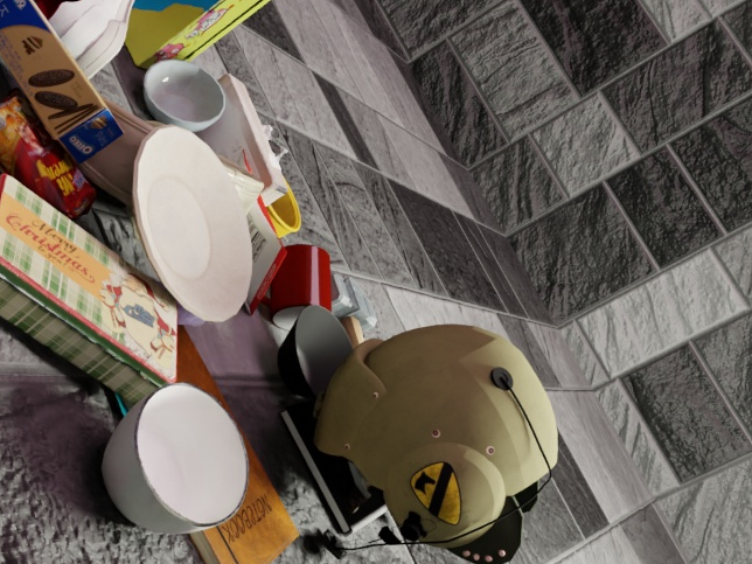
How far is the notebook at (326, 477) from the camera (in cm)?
123.4
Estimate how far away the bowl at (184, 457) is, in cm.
84.0
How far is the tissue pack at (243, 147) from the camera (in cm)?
135.8
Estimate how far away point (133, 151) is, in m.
1.052
